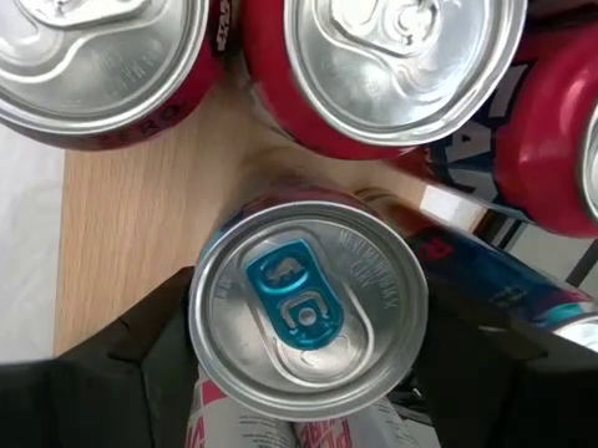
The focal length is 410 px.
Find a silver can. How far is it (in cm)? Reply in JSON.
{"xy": [310, 290], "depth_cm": 9.2}
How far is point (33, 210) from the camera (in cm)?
24.7
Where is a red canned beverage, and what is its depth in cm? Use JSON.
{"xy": [551, 157], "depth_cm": 10.9}
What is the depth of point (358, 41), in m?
0.087
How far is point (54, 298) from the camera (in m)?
0.267
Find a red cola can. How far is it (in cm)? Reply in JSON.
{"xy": [376, 75], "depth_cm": 9.0}
